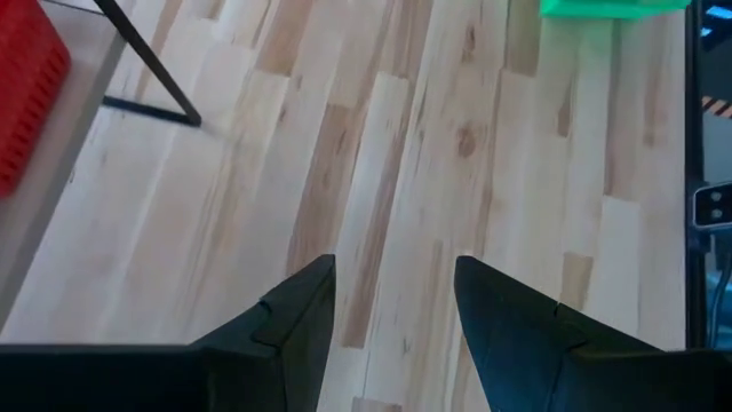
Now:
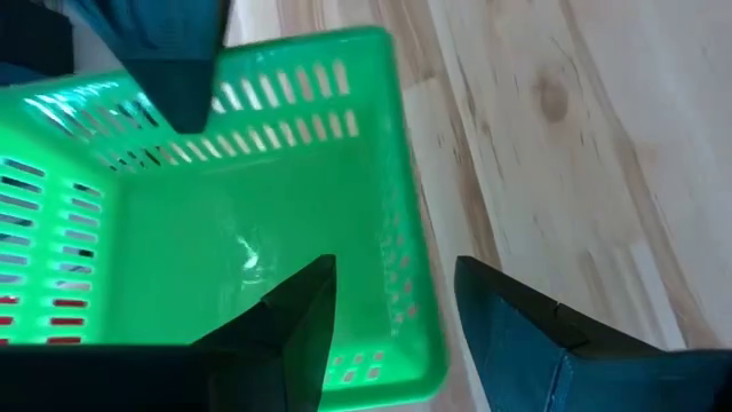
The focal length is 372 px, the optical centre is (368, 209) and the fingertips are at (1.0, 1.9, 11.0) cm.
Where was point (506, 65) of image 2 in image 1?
[452, 106]
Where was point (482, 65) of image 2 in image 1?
[438, 96]
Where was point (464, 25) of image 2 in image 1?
[441, 64]
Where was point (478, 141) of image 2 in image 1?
[413, 141]
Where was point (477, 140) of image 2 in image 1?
[412, 139]
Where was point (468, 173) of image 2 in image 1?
[395, 157]
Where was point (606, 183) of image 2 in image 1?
[470, 208]
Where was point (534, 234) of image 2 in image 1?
[417, 218]
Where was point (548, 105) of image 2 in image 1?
[463, 145]
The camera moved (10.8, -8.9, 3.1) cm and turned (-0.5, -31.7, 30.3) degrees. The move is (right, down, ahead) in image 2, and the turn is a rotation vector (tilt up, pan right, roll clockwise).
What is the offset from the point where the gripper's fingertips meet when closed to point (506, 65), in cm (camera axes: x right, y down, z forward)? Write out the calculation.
In image 1: (452, 106)
Lens distortion: small
With the camera's turn undone = (452, 106) rotated by (0.5, 31.7, -30.3) degrees = (621, -28)
Shift in x = 621 - 506 = 115 px
Pixels from centre = 621 - 368 = 253 px
Depth = (focal length * move right - pixels from centre * move ahead) / shift = (372 * 10.8 - 253 * 3.1) / 115 = (4017.6 - 784.3) / 115 = 3233.3 / 115 = 28.1 cm
Right of the camera = (x - centre x) * depth / focal length = (506 - 368) * 28.1 / 372 = 10.4 cm
Down from the camera = (y - centre y) * depth / focal length = (65 - 209) * 28.1 / 372 = -10.9 cm
From the fingertips = (right, down, depth) - fingertips = (10.4, -10.9, 28.1) - (1.0, 1.9, 11.0) = (9.4, -12.8, 17.1) cm
Between the fingers? no
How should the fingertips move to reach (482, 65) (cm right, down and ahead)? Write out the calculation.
In image 1: (438, 96)
Lens distortion: small
With the camera's turn undone = (438, 96) rotated by (0.5, 31.7, -30.3) degrees = (595, -24)
Shift in x = 595 - 482 = 113 px
Pixels from centre = 595 - 368 = 227 px
Depth = (focal length * move right - pixels from centre * move ahead) / shift = (372 * 10.8 - 227 * 3.1) / 113 = (4017.6 - 703.7) / 113 = 3313.9 / 113 = 29.3 cm
Right of the camera = (x - centre x) * depth / focal length = (482 - 368) * 29.3 / 372 = 9.0 cm
Down from the camera = (y - centre y) * depth / focal length = (65 - 209) * 29.3 / 372 = -11.3 cm
From the fingertips = (right, down, depth) - fingertips = (9.0, -11.3, 29.3) - (1.0, 1.9, 11.0) = (8.0, -13.2, 18.3) cm
Between the fingers? no
